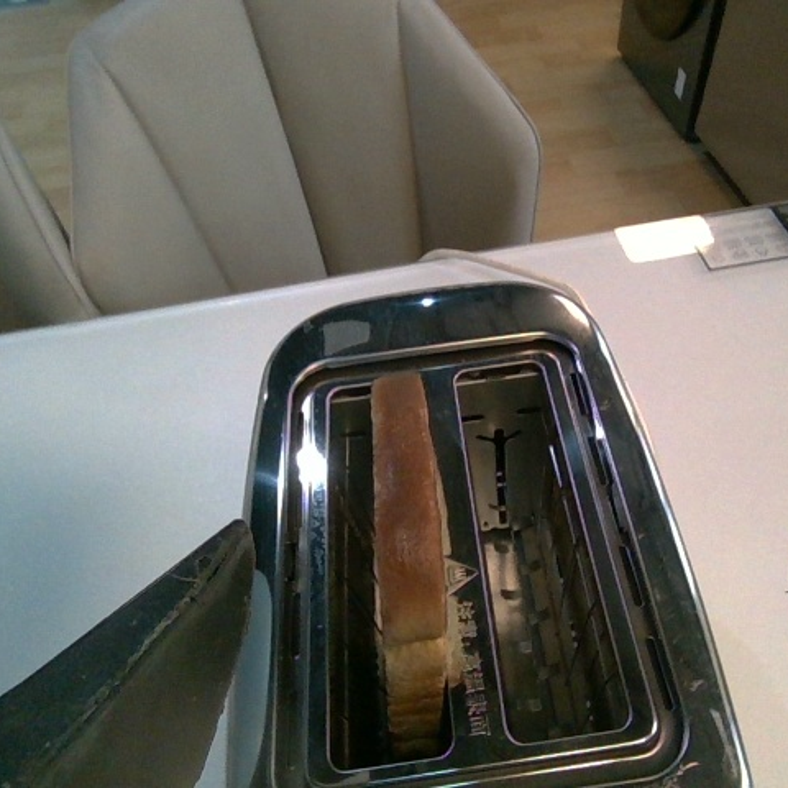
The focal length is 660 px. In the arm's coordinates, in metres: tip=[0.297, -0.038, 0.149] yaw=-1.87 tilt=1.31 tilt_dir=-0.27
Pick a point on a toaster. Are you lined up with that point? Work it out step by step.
Toaster: at (641, 544)
Going straight down, the gripper lands at: (526, 772)
Gap right in the picture ≈ 0.042 m
Gap up in the picture ≈ 0.067 m
Picture right, in the arm's axes = (cos(yaw), sin(yaw)) = (cos(-1.87), sin(-1.87)) = (-0.295, -0.956)
Picture up, in the arm's axes = (-sin(yaw), cos(yaw)) = (0.956, -0.295)
Move = gap right × picture right + gap up × picture up = 0.042 × (-0.295, -0.956) + 0.067 × (0.956, -0.295) = (0.052, -0.060) m
Goal = tip + move = (0.297, -0.038) + (0.052, -0.060) = (0.349, -0.098) m
Distance to move = √(0.052² + (-0.060)²) = 0.079 m
Lined up (within 0.02 m)? 0.079 ≥ 0.02, so no
